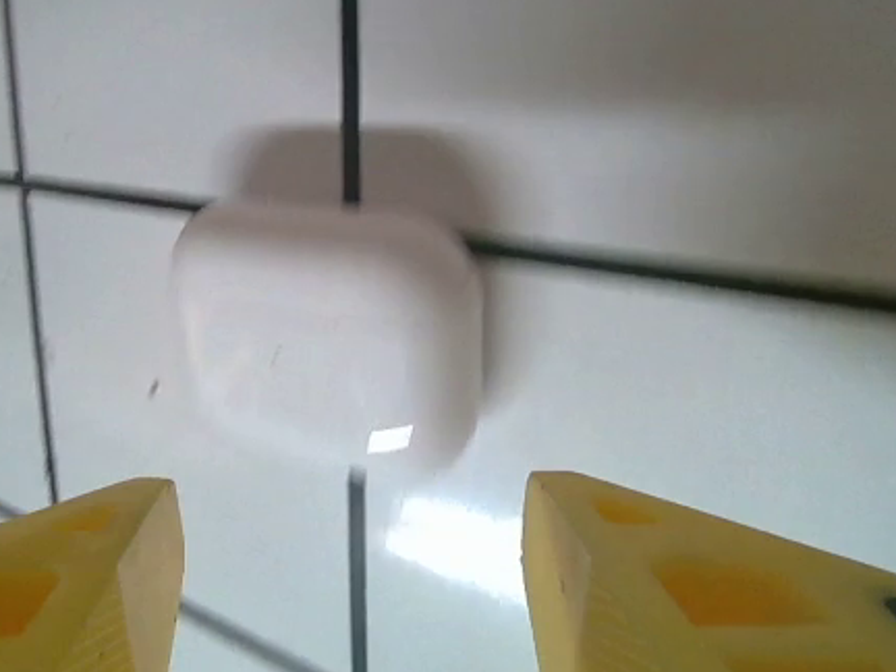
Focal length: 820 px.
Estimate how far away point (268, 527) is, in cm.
17.4
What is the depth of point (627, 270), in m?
0.119
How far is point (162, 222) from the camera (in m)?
0.176
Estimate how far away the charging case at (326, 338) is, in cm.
13.9
